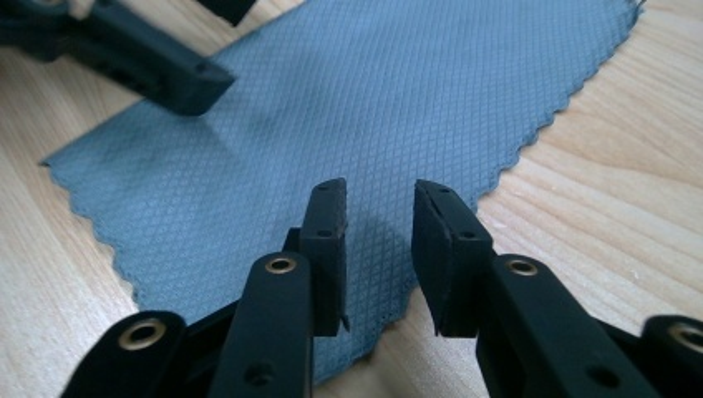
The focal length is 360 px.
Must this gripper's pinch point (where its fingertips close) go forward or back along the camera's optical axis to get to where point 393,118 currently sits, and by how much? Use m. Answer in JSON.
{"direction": "forward", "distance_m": 0.028}

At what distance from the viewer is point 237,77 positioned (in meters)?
0.148

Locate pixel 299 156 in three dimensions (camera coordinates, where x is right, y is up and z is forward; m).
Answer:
(-0.018, 0.016, 0.131)

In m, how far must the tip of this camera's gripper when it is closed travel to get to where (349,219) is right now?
0.011

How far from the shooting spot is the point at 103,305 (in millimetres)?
106

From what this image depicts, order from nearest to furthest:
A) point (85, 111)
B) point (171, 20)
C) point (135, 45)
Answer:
point (135, 45)
point (85, 111)
point (171, 20)

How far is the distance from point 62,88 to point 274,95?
8.9 centimetres

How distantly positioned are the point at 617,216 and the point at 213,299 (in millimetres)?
135

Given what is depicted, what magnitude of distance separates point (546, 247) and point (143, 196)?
135 mm

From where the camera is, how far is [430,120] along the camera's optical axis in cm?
14.1

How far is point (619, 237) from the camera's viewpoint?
11.8 centimetres

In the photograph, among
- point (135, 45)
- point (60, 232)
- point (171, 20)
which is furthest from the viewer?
point (171, 20)

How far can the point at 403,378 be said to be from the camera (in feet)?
0.318

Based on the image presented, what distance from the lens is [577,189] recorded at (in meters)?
0.127

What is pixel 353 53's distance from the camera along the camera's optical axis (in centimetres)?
15.9

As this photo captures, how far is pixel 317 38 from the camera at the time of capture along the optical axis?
0.534 feet

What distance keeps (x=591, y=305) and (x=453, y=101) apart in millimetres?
87

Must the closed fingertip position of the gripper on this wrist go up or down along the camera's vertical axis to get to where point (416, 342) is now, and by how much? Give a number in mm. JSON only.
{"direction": "down", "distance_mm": 32}

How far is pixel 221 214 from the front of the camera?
120mm

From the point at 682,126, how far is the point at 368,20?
0.139 meters

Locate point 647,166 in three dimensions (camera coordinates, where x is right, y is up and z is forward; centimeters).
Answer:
(11.0, 1.2, 13.2)

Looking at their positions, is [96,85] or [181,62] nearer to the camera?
[181,62]

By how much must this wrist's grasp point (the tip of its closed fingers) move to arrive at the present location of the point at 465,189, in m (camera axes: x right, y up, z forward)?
(0.031, 0.012, 0.013)

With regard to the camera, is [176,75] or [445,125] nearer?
[176,75]

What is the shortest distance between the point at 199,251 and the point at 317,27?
0.115 meters

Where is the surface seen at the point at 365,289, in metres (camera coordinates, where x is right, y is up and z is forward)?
(0.005, -0.027, 0.108)
